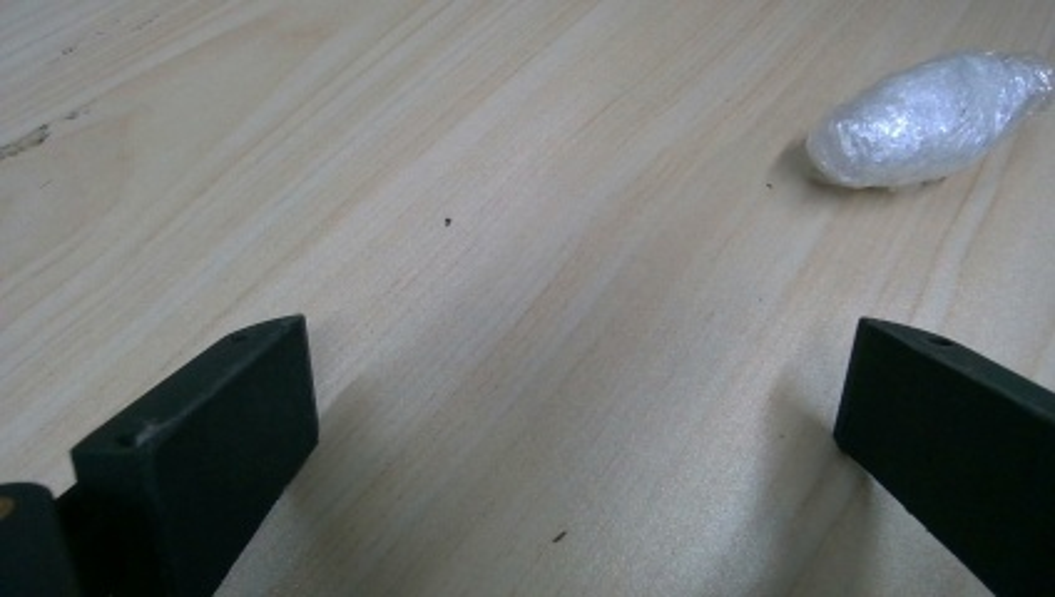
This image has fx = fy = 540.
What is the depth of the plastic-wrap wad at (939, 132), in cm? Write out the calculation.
Real size ≈ 2.4 cm
Endpoints: (910, 67), (956, 169)
Size in the image = √((956 − 910)² + (169 − 67)²) = 112 px
Depth = focal length × real size ÷ size in the image = 540 × 2.4 ÷ 112 = 11.6 cm
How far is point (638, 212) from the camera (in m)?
0.12
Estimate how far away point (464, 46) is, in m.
0.14
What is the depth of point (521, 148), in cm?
12.7
